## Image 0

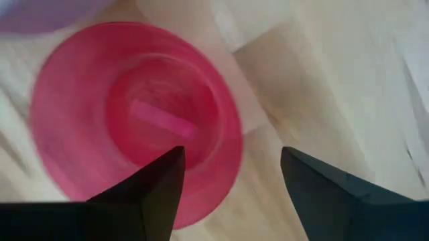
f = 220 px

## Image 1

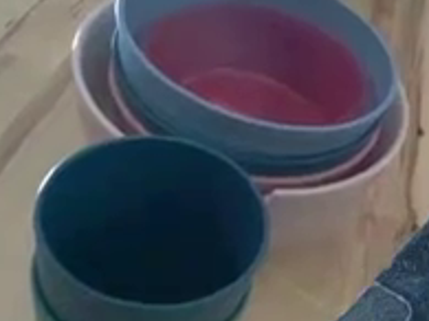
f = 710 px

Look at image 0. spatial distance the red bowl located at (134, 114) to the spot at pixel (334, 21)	16 centimetres
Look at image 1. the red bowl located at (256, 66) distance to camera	45 centimetres
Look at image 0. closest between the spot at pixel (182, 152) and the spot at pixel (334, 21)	the spot at pixel (182, 152)
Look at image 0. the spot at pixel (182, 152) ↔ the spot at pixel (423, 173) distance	18 centimetres
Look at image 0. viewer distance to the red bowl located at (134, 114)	17 centimetres
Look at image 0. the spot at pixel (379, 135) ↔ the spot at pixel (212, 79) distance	13 centimetres
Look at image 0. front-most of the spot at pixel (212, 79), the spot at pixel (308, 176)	the spot at pixel (308, 176)
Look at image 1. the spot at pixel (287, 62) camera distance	45 centimetres
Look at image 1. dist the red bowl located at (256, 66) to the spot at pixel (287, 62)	2 centimetres
